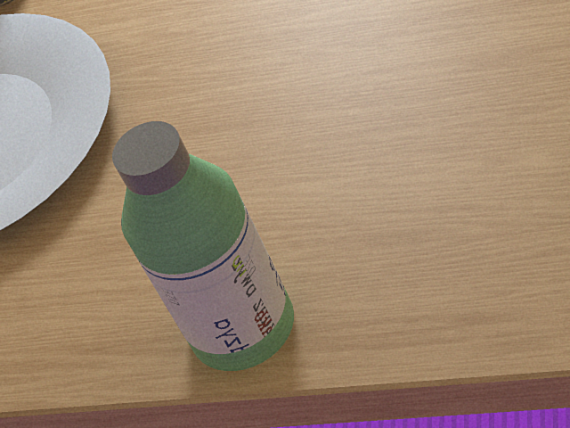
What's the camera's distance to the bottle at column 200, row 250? 60 centimeters
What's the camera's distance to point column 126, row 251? 74 centimeters
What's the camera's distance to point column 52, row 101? 83 centimeters
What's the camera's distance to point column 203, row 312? 64 centimeters
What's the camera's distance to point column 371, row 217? 71 centimeters
